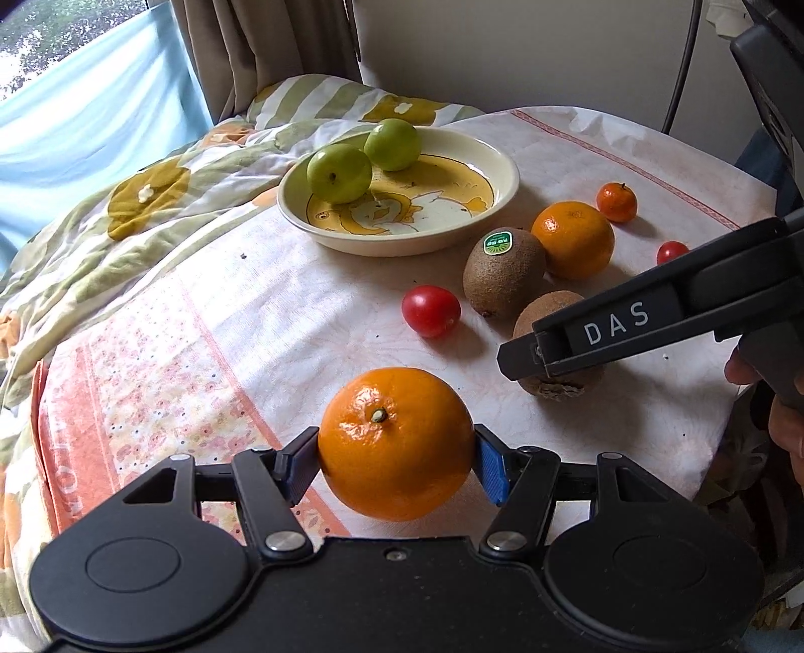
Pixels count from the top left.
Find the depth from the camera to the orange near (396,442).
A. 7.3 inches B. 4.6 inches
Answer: B
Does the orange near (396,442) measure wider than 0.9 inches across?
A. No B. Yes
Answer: B
